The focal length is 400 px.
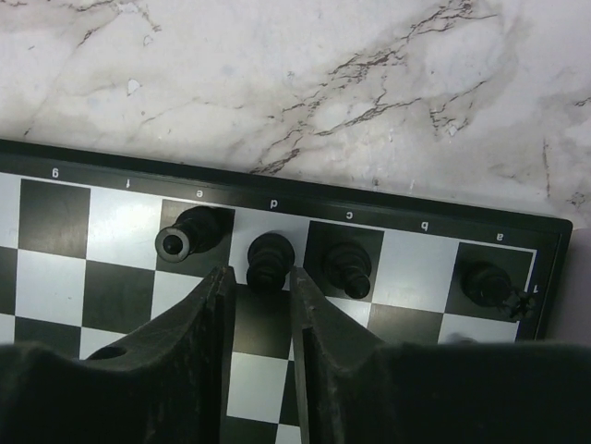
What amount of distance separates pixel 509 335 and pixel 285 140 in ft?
0.425

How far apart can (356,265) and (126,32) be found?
14.3 cm

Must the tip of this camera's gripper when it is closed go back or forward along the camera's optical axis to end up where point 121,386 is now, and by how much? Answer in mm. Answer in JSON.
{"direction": "back", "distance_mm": 104}

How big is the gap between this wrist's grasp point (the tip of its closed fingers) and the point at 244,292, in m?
0.029

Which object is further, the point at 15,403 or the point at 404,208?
the point at 404,208

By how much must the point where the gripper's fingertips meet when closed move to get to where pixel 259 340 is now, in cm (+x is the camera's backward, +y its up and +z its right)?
(-2.8, -3.3, -0.3)

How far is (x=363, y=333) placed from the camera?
86mm

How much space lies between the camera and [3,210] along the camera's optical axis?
0.169m

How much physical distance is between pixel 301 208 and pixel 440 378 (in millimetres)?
137

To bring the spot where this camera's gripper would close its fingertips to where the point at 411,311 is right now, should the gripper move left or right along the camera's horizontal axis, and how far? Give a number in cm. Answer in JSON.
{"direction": "right", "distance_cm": 6.2}

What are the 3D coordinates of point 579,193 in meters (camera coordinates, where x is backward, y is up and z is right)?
(-0.185, 0.013, 0.127)

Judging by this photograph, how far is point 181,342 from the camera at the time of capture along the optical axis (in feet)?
0.257

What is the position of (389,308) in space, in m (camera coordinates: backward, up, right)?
(-0.175, -0.037, 0.040)

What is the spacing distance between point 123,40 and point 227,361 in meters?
0.146

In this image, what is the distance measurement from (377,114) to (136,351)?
14.5 centimetres

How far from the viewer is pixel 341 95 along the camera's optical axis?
0.179 meters

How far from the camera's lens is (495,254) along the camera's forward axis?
6.76 inches

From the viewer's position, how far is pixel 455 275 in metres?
0.173

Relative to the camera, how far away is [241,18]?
0.174 m

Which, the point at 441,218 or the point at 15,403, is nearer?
the point at 15,403

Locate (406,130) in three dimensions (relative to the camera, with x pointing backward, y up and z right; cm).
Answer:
(-18.1, 4.0, 4.9)

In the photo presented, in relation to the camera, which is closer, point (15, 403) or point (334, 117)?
point (15, 403)

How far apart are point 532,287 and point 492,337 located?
27 millimetres

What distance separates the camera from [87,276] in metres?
0.173

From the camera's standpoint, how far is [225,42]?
17.6 cm
